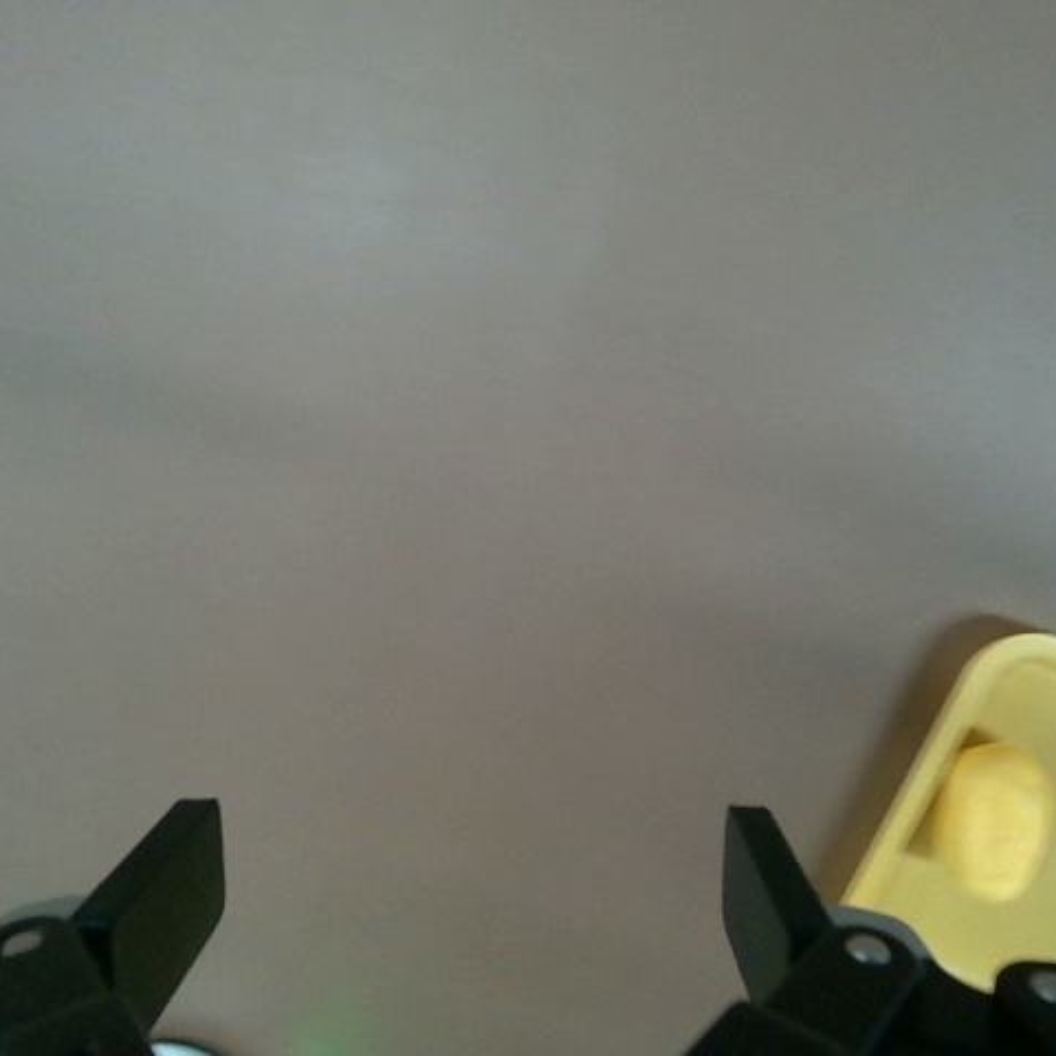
true length of the potato (cm) = 8.4
the potato camera distance (cm) = 48.1
